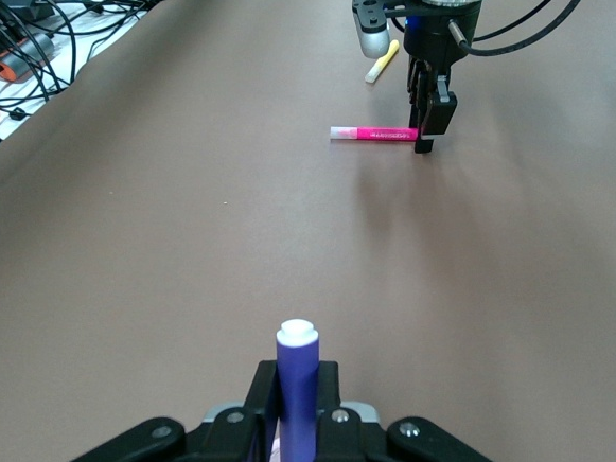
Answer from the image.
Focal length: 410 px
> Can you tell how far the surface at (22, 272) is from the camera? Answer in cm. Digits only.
39.6
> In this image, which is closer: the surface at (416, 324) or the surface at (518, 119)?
surface at (416, 324)
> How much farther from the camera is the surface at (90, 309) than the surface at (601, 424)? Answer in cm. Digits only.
5.4
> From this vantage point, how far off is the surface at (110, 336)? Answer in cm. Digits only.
35.8
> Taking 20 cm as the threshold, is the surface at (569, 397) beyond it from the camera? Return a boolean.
True
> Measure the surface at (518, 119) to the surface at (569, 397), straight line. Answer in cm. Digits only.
40.6
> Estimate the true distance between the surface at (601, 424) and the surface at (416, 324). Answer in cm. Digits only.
16.3
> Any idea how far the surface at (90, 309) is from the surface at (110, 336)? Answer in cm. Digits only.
3.5
